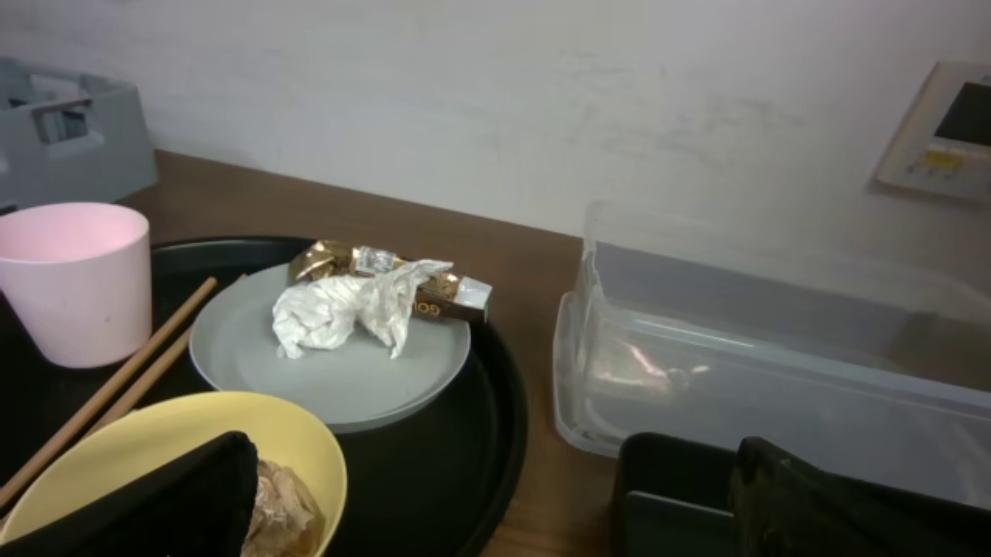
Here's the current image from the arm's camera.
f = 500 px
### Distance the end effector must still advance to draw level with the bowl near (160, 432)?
That'd be 11.0 cm.

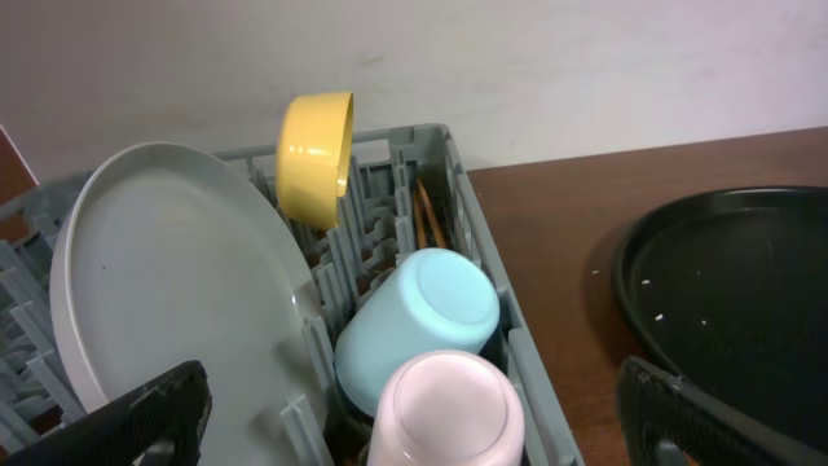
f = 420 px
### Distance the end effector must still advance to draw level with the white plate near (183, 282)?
That'd be 11.5 cm.

